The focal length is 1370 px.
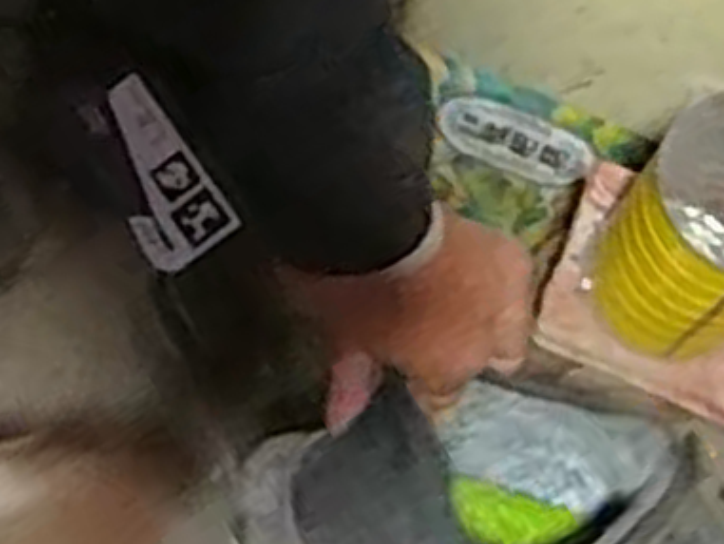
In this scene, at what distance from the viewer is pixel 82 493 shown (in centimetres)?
62.4

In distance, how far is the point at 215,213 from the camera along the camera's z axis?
43.0 centimetres

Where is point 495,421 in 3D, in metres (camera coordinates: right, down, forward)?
(0.054, 0.061, 0.573)

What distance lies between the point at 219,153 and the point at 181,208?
0.026 metres

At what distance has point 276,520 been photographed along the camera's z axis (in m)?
0.559

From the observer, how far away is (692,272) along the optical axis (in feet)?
2.257

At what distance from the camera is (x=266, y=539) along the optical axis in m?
0.558

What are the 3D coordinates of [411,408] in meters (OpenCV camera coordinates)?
(0.018, 0.051, 0.525)

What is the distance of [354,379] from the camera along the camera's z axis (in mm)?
561

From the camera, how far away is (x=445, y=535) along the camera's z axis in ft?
1.730

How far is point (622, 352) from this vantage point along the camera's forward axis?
2.643 ft

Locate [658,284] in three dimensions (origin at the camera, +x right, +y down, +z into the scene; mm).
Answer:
(154, 6, 727)

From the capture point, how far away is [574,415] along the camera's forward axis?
56.4 centimetres
